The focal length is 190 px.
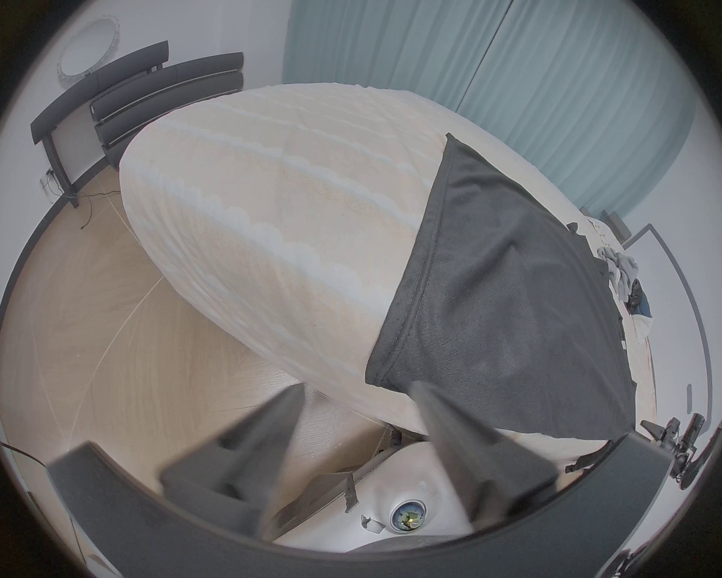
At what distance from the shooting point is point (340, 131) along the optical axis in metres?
0.201

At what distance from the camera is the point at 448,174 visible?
206mm

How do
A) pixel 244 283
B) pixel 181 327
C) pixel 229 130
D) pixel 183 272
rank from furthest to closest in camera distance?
pixel 181 327 > pixel 183 272 > pixel 229 130 > pixel 244 283

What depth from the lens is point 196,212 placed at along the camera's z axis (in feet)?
0.389

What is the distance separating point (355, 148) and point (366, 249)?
5.53 inches

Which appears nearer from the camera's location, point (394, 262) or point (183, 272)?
point (394, 262)

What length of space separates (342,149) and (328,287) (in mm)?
154

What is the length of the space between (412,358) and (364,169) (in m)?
0.164

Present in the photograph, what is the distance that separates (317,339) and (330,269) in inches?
2.24

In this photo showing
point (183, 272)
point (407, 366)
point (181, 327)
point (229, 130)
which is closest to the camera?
point (407, 366)

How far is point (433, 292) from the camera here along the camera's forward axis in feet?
0.400

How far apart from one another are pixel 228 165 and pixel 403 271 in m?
0.170

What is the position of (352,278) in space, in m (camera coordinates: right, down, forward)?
(-0.004, -0.007, 0.116)

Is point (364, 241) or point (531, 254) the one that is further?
point (531, 254)

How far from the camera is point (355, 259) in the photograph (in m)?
0.120

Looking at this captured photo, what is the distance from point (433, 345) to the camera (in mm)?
113

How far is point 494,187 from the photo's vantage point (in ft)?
0.759

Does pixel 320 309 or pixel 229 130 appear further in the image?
pixel 229 130

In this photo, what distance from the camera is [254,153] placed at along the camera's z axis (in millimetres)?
143

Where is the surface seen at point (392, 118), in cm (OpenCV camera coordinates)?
(6.2, -32.6, 29.4)

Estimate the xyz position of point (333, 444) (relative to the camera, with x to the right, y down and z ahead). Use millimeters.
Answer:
(-63, 374, 394)

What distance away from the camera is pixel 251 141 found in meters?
0.151

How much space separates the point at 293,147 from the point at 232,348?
1.556 ft
